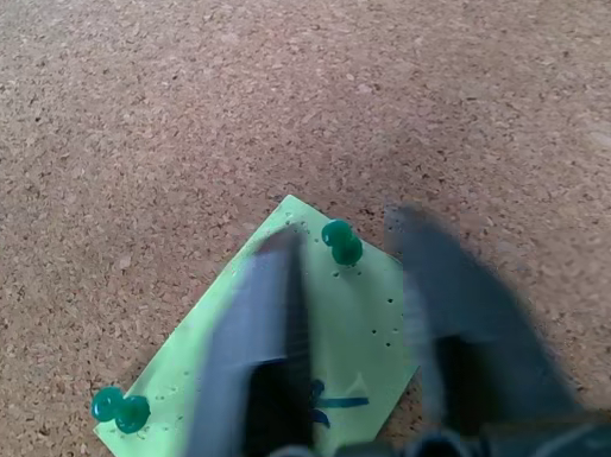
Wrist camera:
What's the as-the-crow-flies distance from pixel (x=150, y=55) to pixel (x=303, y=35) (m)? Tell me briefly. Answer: 0.055 m
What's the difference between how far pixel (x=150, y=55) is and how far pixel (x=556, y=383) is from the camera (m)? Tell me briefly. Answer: Close to 0.102 m.
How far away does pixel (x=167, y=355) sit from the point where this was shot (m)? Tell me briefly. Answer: It's roughly 0.111 m from the lens.
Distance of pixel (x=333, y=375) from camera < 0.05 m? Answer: No.
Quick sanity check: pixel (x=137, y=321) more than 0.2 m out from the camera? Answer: No.
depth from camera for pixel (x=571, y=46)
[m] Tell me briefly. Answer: Estimated at 0.143 m.
